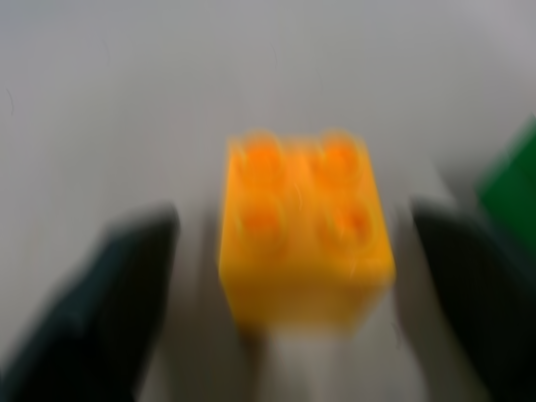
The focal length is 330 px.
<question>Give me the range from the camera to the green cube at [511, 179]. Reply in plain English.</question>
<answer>The distance from the camera to the green cube at [511, 179] comes out to 9.1 cm.</answer>
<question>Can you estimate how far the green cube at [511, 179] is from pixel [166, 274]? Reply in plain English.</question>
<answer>From pixel [166, 274] to the green cube at [511, 179] it is 9.9 cm.</answer>
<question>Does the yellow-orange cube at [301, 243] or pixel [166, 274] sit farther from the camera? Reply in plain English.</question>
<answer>Given the yellow-orange cube at [301, 243] and pixel [166, 274], the farther one from the lens is pixel [166, 274].</answer>
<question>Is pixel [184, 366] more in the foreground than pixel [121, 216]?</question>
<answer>yes</answer>
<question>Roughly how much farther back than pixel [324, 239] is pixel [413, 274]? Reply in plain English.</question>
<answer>The depth gap between pixel [324, 239] and the farther pixel [413, 274] is 2.7 cm.</answer>
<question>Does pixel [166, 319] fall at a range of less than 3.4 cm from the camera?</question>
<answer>no</answer>
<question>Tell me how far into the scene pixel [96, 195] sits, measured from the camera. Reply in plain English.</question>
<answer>The z-distance from the camera to pixel [96, 195] is 10.7 cm.</answer>
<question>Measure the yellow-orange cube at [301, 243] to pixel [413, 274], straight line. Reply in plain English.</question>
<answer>The straight-line distance between the yellow-orange cube at [301, 243] and pixel [413, 274] is 4.5 cm.</answer>
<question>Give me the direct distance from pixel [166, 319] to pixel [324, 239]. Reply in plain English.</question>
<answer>Pixel [324, 239] lies at a distance from pixel [166, 319] of about 4.7 cm.</answer>
